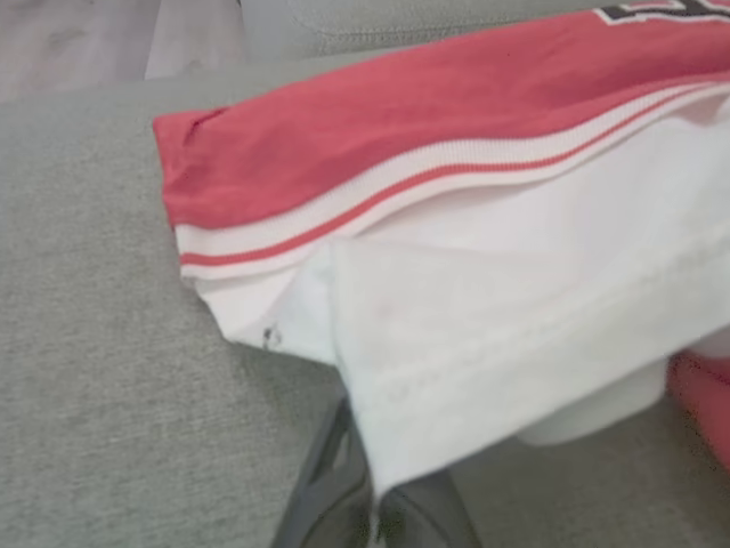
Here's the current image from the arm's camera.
Hey, which is nearer the camera, pixel x=143, y=156 or pixel x=24, y=231?
pixel x=24, y=231
Hey, which is nearer the camera, pixel x=126, y=47 or pixel x=460, y=360?
pixel x=460, y=360
Checking: how far is pixel x=432, y=270 from my camera right now (cm)? Number only.
10.6
